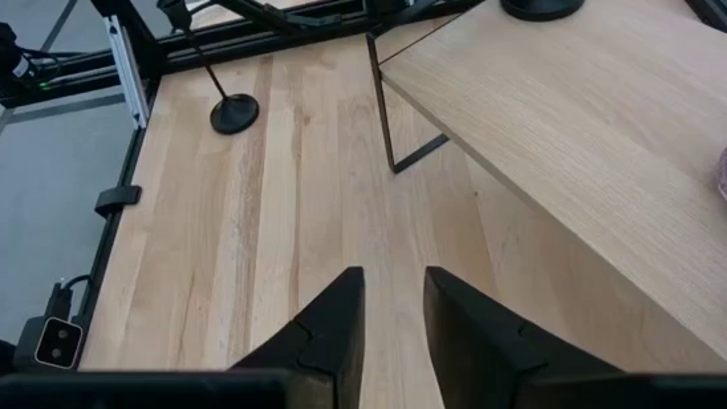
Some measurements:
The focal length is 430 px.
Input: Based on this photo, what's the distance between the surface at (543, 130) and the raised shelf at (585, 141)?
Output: 27 mm.
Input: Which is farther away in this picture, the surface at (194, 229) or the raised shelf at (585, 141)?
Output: The surface at (194, 229).
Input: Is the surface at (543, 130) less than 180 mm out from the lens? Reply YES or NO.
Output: NO.
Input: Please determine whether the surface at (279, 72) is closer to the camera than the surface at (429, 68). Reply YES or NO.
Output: NO.
